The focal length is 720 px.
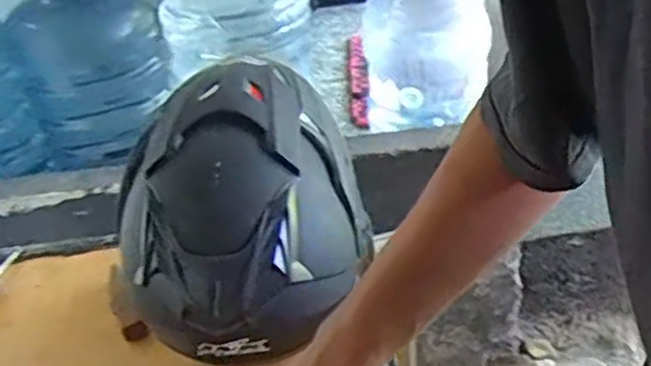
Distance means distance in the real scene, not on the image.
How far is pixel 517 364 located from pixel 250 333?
1085 millimetres

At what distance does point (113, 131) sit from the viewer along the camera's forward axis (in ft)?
4.73

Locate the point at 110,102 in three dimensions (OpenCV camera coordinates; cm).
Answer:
(-40.6, -15.1, 143.4)

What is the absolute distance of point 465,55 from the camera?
136.6 centimetres

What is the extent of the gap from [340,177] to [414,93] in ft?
2.12

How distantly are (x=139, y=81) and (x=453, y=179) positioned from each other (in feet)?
3.51

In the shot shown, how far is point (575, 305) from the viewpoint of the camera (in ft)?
5.38

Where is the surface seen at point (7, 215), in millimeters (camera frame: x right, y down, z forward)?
(-541, 60, 1291)

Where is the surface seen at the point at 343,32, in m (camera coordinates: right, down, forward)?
(0.058, -0.432, 2.126)

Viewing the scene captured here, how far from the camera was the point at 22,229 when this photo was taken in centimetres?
129.6

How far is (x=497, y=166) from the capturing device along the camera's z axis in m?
0.45

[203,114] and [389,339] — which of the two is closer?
[389,339]

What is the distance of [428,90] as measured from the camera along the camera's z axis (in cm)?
141.2

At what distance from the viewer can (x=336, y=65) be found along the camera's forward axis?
197.1 centimetres

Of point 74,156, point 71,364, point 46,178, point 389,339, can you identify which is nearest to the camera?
point 389,339

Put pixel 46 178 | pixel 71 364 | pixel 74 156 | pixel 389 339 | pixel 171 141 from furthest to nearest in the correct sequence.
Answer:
1. pixel 74 156
2. pixel 46 178
3. pixel 71 364
4. pixel 171 141
5. pixel 389 339

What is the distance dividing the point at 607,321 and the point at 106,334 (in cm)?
122.3

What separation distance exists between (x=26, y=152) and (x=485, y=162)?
122.5 cm

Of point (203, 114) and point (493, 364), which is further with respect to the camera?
point (493, 364)

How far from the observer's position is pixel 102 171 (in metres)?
1.33

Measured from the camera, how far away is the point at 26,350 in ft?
2.86

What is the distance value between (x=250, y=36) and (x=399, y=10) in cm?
28.3

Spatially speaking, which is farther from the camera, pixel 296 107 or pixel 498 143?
pixel 296 107
